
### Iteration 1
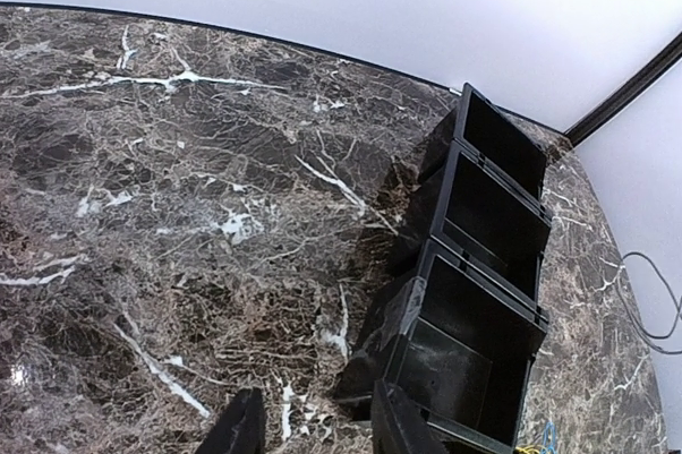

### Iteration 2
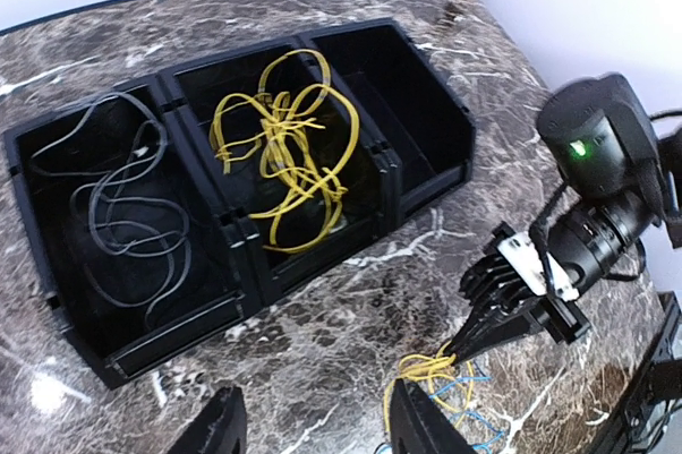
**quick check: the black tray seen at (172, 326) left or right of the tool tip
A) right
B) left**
B

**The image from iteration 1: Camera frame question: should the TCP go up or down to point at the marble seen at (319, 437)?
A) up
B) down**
B

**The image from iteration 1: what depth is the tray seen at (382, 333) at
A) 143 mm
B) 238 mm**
B

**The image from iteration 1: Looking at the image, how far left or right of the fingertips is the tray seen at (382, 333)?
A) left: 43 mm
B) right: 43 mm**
B

